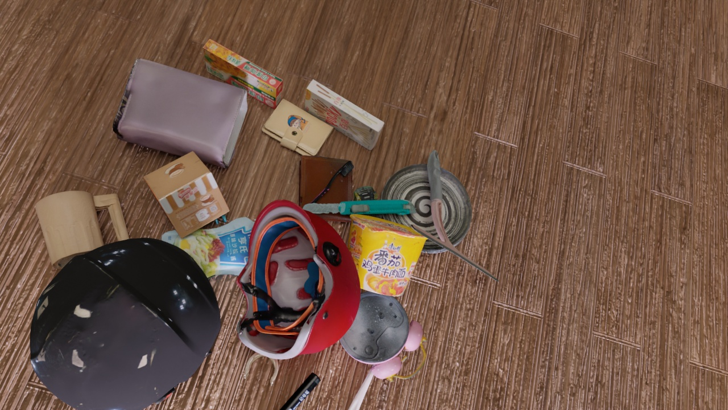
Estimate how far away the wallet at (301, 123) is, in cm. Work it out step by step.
Opposite edges: (270, 115), (322, 145)
Actual span ≈ 11.6 cm
Span in the image = sqrt((322 - 270)^2 + (145 - 115)^2) = 60 px
Focal length ≈ 520 px
Depth = focal length * actual span / span in the image = 520 * 11.6 / 60 = 100.5 cm
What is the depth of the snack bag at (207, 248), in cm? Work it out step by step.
Opposite edges: (161, 239), (254, 222)
Actual span ≈ 16.1 cm
Span in the image = sqrt((254 - 161)^2 + (239 - 222)^2) = 95 px
Depth = focal length * actual span / span in the image = 520 * 16.1 / 95 = 88.1 cm
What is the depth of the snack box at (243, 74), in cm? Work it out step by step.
Opposite edges: (203, 51), (281, 95)
Actual span ≈ 16.9 cm
Span in the image = sqrt((281 - 203)^2 + (95 - 51)^2) = 90 px
Depth = focal length * actual span / span in the image = 520 * 16.9 / 90 = 97.6 cm
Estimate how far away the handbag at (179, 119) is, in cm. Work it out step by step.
Opposite edges: (122, 97), (240, 132)
Actual span ≈ 21.9 cm
Span in the image = sqrt((240 - 122)^2 + (132 - 97)^2) = 123 px
Depth = focal length * actual span / span in the image = 520 * 21.9 / 123 = 92.6 cm
